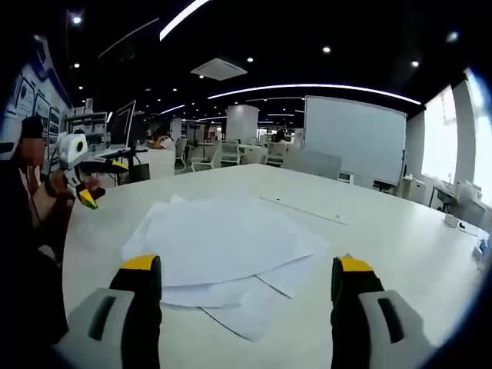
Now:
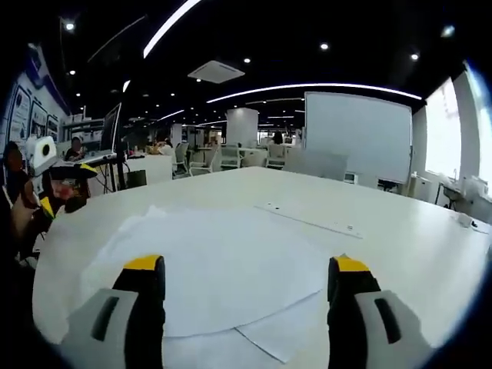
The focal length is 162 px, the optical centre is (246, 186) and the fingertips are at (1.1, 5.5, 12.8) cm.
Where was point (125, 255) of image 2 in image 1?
[157, 236]
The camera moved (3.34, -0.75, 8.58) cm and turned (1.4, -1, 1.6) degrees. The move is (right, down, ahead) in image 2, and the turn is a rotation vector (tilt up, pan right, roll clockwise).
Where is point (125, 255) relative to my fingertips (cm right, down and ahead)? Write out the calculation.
In image 1: (157, 236)
Lens distortion: too large to triangulate
Estimated depth ≈ 19.1 cm
Right of the camera ≈ -19.6 cm
Down from the camera ≈ 11.2 cm
From the fingertips = (right, down, depth) - fingertips = (-19.6, 11.2, 19.1) - (1.1, 5.5, 12.8) = (-20.7, 5.7, 6.3) cm
Would closing now pinch that exact spot? no
